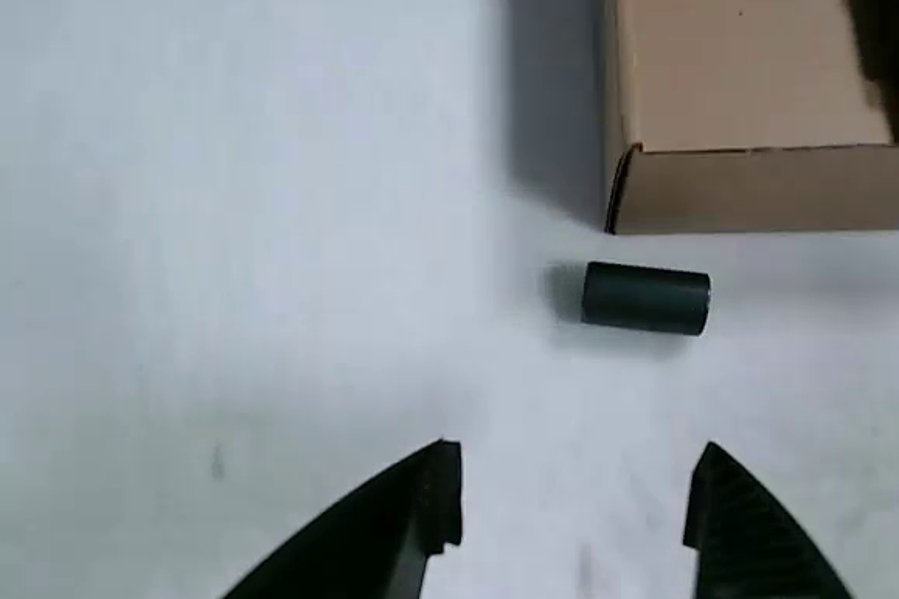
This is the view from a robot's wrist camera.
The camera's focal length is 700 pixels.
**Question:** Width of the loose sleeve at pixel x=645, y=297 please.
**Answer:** 0.018 m

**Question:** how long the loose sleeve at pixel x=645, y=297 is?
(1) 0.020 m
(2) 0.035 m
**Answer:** (2) 0.035 m

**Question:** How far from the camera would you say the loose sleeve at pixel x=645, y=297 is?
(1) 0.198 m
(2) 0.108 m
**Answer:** (1) 0.198 m

